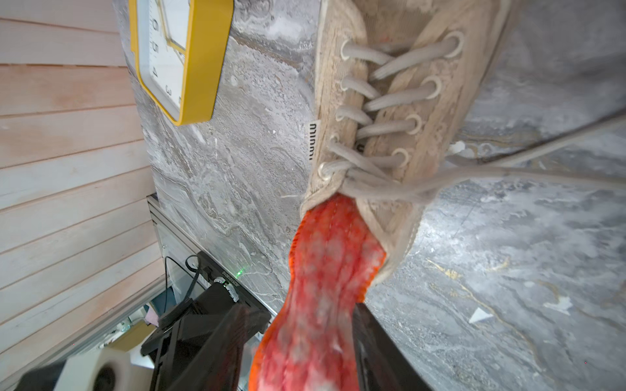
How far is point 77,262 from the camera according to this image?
1.582 feet

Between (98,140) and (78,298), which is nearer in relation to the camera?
(98,140)

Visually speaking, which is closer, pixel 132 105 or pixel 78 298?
pixel 132 105

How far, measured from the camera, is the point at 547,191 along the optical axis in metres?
0.13

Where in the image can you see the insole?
(332,257)

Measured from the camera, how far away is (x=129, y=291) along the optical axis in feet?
2.07

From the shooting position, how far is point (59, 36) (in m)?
0.32

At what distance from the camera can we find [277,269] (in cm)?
32.6

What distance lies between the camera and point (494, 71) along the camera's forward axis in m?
0.12

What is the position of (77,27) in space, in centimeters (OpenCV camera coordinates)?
(-34.1, -23.7, 33.4)

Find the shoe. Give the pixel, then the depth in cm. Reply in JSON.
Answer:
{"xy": [390, 101], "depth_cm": 10.6}

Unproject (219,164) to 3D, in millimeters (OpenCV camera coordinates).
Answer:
(-115, -38, 313)

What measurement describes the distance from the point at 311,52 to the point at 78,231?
1.901 ft

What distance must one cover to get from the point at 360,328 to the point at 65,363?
14.7 cm

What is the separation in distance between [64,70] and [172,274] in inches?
20.93

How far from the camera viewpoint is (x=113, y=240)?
1.729ft

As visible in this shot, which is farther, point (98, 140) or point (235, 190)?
point (98, 140)

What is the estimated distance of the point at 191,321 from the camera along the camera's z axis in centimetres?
18.4

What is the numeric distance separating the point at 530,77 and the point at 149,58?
13.94 inches
